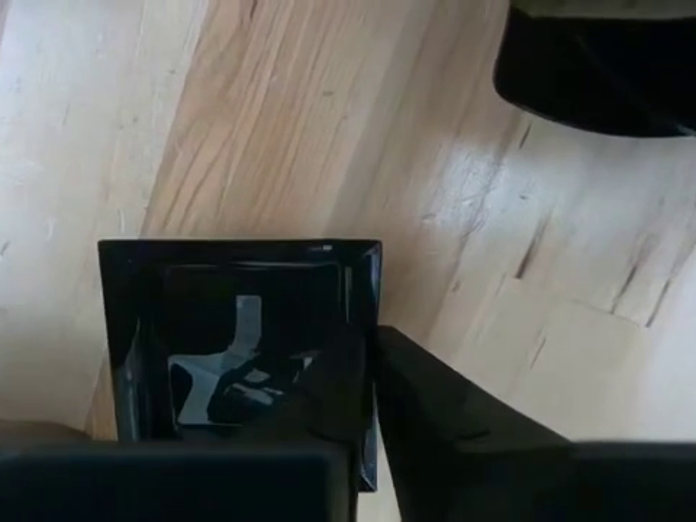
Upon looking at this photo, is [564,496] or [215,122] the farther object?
[215,122]

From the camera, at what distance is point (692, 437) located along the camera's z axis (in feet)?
0.43

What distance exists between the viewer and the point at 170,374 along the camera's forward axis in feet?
0.36

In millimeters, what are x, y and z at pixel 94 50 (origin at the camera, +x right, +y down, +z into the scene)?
(-60, -50, 107)

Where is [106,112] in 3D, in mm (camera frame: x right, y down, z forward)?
(-58, -36, 110)

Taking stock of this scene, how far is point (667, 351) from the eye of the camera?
12.5 centimetres

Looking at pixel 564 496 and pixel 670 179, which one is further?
pixel 670 179

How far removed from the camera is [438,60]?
0.11 metres

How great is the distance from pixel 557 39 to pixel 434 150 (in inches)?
1.84

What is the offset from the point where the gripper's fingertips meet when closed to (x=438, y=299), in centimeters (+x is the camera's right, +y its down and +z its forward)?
(1.8, -0.9, 1.1)

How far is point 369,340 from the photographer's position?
0.10 meters

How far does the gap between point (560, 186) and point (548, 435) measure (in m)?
0.07

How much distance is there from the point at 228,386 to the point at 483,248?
71 millimetres

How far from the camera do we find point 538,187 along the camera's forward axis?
11.6 cm

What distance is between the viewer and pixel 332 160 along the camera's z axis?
0.11m

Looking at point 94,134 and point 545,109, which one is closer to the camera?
point 545,109

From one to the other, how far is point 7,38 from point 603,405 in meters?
0.18

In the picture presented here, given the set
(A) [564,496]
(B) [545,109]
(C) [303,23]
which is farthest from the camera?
(C) [303,23]

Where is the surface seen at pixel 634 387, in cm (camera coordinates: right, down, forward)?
(7.6, 3.4, 12.7)

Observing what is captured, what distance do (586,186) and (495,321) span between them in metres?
0.04

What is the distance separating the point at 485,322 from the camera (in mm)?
122

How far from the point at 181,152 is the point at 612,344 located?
120 mm

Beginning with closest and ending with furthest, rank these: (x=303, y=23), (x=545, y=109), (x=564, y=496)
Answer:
(x=564, y=496) → (x=545, y=109) → (x=303, y=23)

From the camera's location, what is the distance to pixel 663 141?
11.5 cm

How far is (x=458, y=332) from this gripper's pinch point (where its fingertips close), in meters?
0.03

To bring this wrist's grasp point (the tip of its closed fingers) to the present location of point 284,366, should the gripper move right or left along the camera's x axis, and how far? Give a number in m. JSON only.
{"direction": "left", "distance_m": 0.020}

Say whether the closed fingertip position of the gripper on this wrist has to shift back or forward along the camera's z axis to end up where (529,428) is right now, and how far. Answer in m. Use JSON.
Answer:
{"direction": "back", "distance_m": 0.047}
